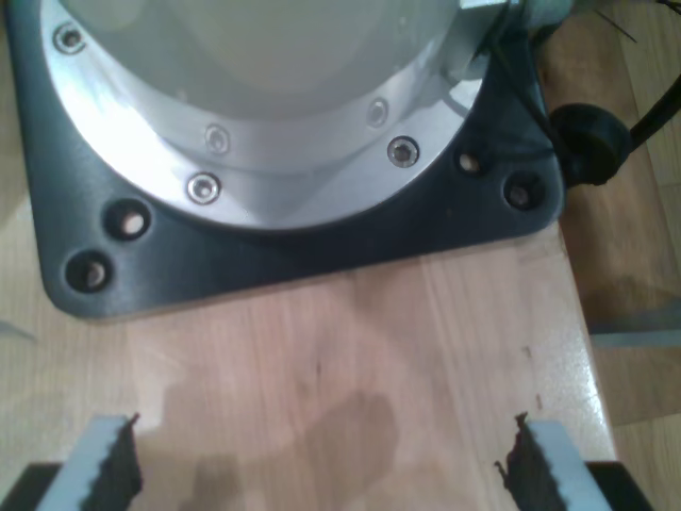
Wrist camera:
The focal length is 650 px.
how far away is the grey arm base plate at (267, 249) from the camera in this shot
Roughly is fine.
18 centimeters

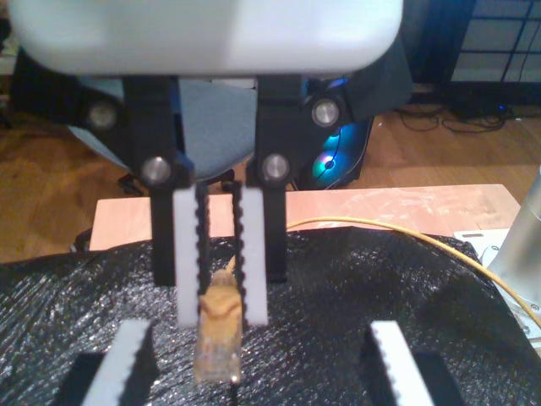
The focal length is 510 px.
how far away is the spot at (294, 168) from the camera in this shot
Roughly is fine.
14 centimeters

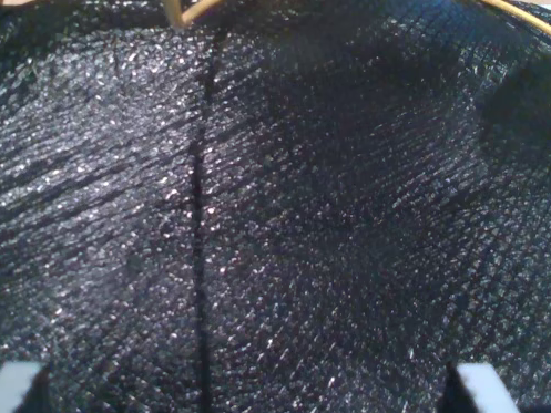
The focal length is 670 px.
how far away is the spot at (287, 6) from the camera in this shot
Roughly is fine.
48 centimeters

